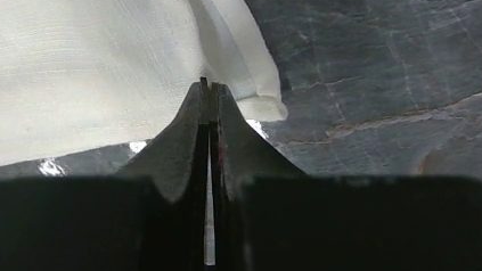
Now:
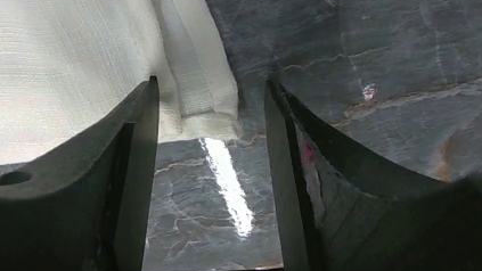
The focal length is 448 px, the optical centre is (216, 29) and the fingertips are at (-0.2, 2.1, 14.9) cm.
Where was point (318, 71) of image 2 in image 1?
[299, 96]
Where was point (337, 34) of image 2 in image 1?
[313, 65]
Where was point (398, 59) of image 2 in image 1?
[371, 87]
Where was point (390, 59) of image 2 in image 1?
[363, 87]
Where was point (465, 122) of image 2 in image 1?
[439, 143]
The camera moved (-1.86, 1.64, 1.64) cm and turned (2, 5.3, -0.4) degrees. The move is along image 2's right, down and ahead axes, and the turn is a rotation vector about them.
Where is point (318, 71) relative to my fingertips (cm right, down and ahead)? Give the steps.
In image 1: (299, 96)
Lens distortion: small
Without the rotation = (299, 96) rotated by (-2, -5.3, 0.4) degrees = (257, 112)
Shift in x = 257 - 318 = -61 px
Pixels from centre = 257 - 216 = 41 px
Depth = (focal length * move right - pixels from centre * move ahead) / shift = (448 * (-1.86) - 41 * 1.64) / (-61) = (-833.28 - 67.24) / (-61) = -900.52 / (-61) = 14.8 cm
Right of the camera = (x - centre x) * depth / focal length = (318 - 216) * 14.8 / 448 = 3.4 cm
Down from the camera = (y - centre y) * depth / focal length = (71 - 29) * 14.8 / 448 = 1.4 cm
Offset = (right, down, depth) - fingertips = (3.4, 1.4, 14.8) - (-0.2, 2.1, 14.9) = (3.6, -0.7, -0.1) cm
Is that point where the fingertips would close? maybe
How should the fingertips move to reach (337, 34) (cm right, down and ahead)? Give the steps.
In image 1: (313, 65)
Lens distortion: small
Without the rotation = (313, 65) rotated by (-2, -5.3, 0.4) degrees = (270, 81)
Shift in x = 270 - 337 = -67 px
Pixels from centre = 270 - 216 = 54 px
Depth = (focal length * move right - pixels from centre * move ahead) / shift = (448 * (-1.86) - 54 * 1.64) / (-67) = (-833.28 - 88.56) / (-67) = -921.84 / (-67) = 13.8 cm
Right of the camera = (x - centre x) * depth / focal length = (337 - 216) * 13.8 / 448 = 3.7 cm
Down from the camera = (y - centre y) * depth / focal length = (34 - 29) * 13.8 / 448 = 0.2 cm
Offset = (right, down, depth) - fingertips = (3.7, 0.2, 13.8) - (-0.2, 2.1, 14.9) = (3.9, -1.9, -1.1) cm
Is that point where the fingertips would close? no
